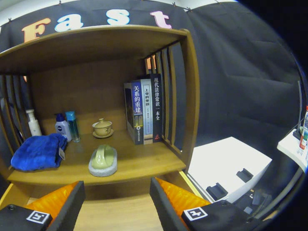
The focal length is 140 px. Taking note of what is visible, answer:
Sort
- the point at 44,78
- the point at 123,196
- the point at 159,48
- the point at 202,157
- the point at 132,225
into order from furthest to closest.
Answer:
the point at 202,157 → the point at 44,78 → the point at 159,48 → the point at 123,196 → the point at 132,225

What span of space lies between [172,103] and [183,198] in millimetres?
341

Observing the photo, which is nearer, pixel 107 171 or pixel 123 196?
pixel 107 171

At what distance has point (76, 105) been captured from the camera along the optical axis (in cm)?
54.9

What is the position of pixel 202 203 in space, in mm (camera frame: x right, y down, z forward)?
(45, 76, 82)

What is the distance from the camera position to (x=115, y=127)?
2.102ft

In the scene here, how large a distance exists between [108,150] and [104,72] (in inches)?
15.96

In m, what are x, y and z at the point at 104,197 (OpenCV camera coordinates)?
(-0.140, 0.302, 0.340)

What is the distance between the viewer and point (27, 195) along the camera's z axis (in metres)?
0.23

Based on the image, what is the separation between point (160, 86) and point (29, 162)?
0.51 metres

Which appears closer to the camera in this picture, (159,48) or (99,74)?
(159,48)

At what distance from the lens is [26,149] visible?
11.27 inches

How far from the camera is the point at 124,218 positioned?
0.877 feet

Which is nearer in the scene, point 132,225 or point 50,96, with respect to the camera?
point 132,225

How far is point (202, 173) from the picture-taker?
500 millimetres

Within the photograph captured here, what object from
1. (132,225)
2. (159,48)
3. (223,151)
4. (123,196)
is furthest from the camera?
(223,151)

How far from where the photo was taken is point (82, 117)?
1.874ft

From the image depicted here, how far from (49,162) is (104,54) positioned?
0.45 metres

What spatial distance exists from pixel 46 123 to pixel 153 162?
0.55m

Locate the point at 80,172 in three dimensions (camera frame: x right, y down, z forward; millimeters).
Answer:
(-193, 179, 301)

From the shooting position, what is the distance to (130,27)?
0.23 metres

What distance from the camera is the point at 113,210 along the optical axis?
0.29 metres

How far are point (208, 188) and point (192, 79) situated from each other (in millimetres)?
401
